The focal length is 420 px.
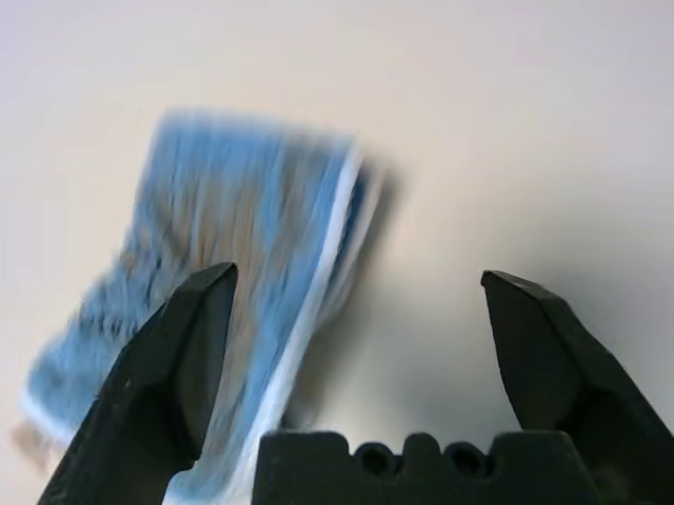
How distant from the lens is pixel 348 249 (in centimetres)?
20.2

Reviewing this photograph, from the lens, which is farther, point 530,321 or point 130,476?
point 530,321

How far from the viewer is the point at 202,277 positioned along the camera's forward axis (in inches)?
4.19

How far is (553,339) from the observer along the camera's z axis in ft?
0.285

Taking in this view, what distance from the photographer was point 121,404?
66 mm

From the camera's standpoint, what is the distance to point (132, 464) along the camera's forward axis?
66 millimetres

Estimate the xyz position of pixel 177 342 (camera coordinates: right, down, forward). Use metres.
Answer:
(-0.030, 0.018, 0.080)

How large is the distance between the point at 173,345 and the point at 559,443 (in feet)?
0.222

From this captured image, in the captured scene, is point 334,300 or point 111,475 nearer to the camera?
point 111,475

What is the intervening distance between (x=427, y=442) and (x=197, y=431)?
48mm

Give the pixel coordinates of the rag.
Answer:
[268,267]

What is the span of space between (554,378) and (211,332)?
7.5 centimetres

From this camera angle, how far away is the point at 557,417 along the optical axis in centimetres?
8.2

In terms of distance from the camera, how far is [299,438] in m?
0.063

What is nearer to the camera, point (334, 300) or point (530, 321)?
point (530, 321)

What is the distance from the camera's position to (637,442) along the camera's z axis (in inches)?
2.65

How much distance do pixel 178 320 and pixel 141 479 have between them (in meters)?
0.030

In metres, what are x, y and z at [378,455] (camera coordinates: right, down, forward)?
(0.007, 0.031, 0.064)
